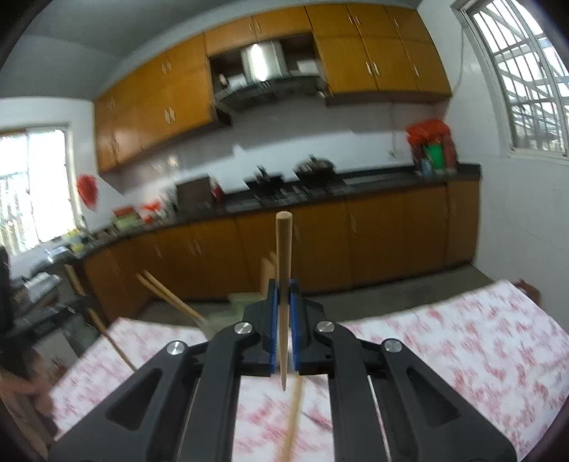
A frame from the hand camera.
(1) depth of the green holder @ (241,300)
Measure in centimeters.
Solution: About 37.0 cm
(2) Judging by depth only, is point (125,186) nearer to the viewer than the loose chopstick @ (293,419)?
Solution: No
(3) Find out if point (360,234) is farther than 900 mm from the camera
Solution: Yes
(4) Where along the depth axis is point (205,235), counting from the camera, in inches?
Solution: About 61.9 in
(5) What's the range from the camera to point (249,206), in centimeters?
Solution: About 152.8 cm
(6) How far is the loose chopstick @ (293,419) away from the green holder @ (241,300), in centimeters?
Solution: About 22.8 cm
